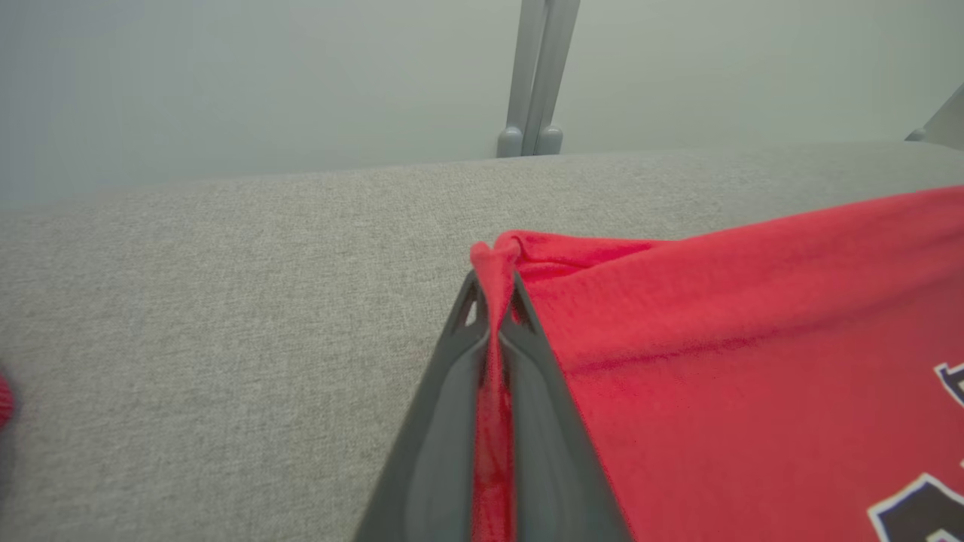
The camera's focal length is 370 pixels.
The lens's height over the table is 0.14 meters.
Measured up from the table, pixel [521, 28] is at 0.02 meters.
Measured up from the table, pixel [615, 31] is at 0.02 meters.
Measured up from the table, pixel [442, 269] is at 0.00 meters.
